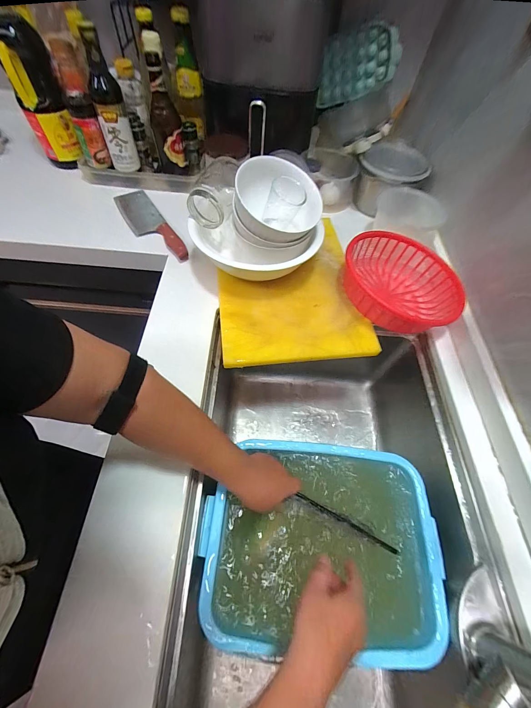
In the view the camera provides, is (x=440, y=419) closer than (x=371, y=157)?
Yes

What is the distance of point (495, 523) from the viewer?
390 mm

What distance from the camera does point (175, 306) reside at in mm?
606

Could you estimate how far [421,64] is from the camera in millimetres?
722

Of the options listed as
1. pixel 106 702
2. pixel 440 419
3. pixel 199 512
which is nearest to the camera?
pixel 106 702

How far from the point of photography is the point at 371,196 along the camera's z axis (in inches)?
27.75

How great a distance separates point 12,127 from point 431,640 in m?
1.44

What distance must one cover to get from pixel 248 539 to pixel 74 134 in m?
0.96

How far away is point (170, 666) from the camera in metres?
0.31

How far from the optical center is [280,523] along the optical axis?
1.403ft

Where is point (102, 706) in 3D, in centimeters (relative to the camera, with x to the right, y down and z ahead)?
(-16.3, 35.4, 28.1)

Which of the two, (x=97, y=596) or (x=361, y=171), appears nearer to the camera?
(x=97, y=596)

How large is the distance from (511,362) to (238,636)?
0.55m

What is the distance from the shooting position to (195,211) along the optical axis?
0.51 meters

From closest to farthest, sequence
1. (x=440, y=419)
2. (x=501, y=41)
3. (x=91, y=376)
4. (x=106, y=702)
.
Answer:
(x=91, y=376)
(x=106, y=702)
(x=440, y=419)
(x=501, y=41)

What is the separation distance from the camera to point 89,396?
9.74 inches

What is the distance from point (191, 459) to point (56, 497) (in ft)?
1.62

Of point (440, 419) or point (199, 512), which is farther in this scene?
point (440, 419)

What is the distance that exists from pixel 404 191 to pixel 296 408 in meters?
0.57

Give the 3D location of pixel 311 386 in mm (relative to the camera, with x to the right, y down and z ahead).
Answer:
(119, 84, 720)

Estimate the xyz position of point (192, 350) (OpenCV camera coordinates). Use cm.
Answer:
(-15.0, -0.8, 58.0)

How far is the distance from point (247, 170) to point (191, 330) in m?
0.31

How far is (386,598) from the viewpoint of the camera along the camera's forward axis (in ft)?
1.28
